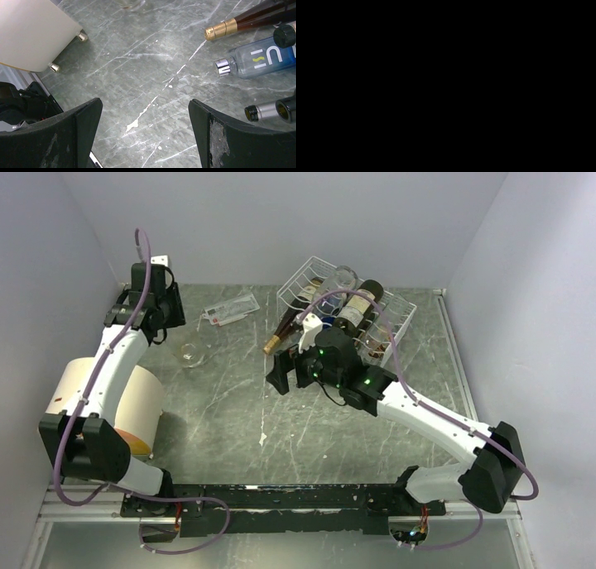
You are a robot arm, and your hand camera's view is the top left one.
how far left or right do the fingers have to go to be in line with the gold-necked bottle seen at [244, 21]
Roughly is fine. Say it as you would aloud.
Right nineteen centimetres.
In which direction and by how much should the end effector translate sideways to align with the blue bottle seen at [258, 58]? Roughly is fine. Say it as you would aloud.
Right nineteen centimetres.
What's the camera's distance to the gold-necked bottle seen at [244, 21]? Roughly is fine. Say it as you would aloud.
Thirty centimetres.
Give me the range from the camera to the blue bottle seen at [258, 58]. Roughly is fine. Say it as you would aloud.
Twenty-six centimetres.
